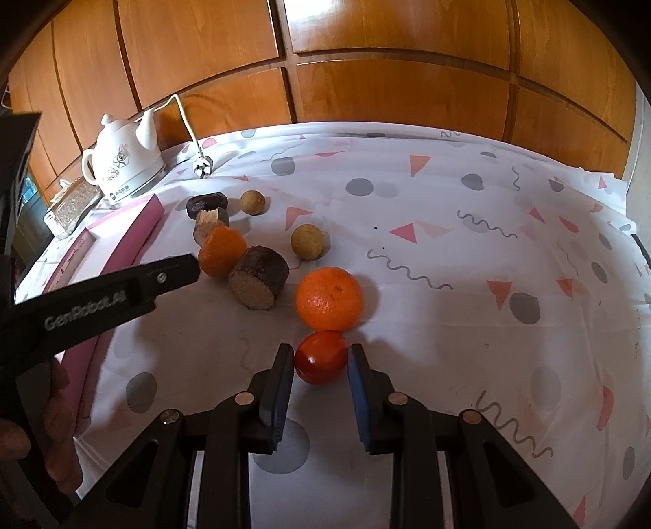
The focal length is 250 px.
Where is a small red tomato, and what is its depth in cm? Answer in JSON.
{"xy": [321, 357], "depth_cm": 11.4}
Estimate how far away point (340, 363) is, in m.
0.12
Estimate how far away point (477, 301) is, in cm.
14.9
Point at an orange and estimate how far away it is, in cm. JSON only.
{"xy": [328, 298], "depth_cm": 12.7}
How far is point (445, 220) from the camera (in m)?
0.21
